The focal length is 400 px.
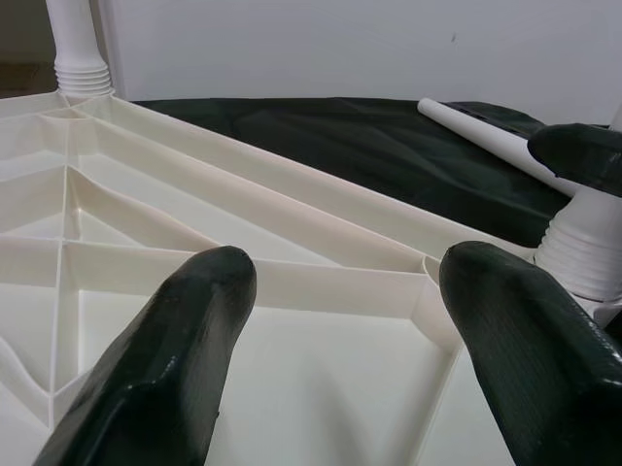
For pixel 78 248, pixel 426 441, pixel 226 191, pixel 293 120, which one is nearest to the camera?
pixel 426 441

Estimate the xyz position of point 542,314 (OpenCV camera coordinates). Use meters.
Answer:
(0.037, 0.013, 0.065)

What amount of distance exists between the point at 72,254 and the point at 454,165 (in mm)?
365

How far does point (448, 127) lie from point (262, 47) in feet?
0.884

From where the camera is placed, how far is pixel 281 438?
151mm

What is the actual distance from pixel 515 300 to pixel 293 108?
0.487 m

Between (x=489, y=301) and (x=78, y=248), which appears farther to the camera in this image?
(x=78, y=248)

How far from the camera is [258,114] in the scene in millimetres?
483

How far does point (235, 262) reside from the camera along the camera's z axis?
0.298ft

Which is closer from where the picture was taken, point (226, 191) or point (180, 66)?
point (226, 191)

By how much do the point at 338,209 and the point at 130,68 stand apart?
13.49 inches

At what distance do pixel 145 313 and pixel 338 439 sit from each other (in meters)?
0.110

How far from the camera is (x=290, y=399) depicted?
0.547ft

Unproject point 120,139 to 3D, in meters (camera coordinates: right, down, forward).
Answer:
(-0.161, -0.077, 0.322)

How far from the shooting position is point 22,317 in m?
0.184

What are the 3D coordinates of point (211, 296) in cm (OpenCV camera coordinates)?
(-1.9, 1.1, 7.1)

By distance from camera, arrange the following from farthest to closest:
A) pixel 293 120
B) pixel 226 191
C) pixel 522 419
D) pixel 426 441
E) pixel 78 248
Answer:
pixel 293 120 → pixel 226 191 → pixel 78 248 → pixel 426 441 → pixel 522 419

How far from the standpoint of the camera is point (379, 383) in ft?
0.570

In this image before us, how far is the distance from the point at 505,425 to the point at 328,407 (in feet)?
0.336

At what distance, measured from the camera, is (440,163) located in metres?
0.428

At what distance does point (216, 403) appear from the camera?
7.7 centimetres

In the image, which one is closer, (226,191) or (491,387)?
(491,387)

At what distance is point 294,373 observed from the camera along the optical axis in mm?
179
